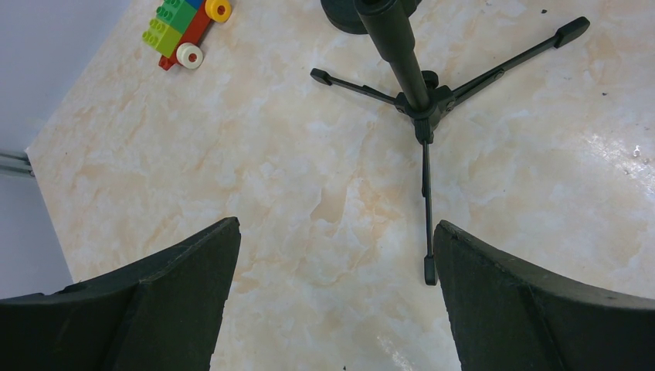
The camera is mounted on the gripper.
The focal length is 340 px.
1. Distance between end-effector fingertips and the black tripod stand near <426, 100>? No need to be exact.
approx. 5 inches
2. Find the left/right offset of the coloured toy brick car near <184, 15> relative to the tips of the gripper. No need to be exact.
left: 7 inches
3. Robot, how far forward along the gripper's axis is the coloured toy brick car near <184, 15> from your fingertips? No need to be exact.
approx. 12 inches
